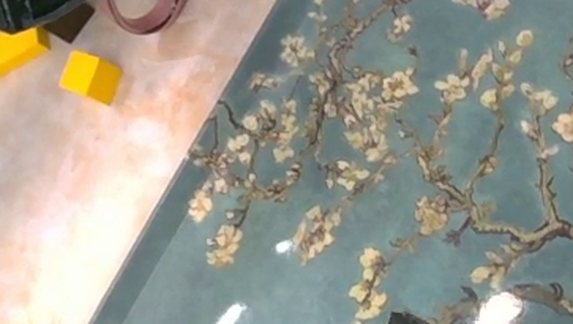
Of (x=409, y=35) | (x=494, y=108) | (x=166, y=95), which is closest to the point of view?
(x=494, y=108)

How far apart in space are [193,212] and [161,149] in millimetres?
50

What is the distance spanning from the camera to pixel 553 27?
1.130 ft

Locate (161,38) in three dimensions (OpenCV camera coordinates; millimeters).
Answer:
(-81, -78, 440)

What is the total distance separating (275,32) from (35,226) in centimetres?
20.6

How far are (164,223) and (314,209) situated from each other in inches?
3.63

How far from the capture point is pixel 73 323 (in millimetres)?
416

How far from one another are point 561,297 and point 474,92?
105 mm

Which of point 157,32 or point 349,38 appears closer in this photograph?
point 349,38

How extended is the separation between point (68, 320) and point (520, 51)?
30.1 cm

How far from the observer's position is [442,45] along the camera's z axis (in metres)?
0.363

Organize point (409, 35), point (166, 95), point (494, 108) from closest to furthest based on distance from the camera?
point (494, 108)
point (409, 35)
point (166, 95)

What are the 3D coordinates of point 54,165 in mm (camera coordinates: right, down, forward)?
(-158, 2, 452)

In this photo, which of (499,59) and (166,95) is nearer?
(499,59)

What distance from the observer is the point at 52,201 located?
445mm

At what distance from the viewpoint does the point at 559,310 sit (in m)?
0.311

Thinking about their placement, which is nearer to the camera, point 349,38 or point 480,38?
point 480,38

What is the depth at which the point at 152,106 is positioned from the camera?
431 mm

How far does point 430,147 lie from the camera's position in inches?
13.83

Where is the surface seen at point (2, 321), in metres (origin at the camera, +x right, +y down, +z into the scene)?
(-0.194, 0.108, 0.439)

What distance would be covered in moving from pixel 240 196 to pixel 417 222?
0.100 meters

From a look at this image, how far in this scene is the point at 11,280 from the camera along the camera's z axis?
1.455 ft

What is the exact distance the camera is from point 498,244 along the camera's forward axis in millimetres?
328
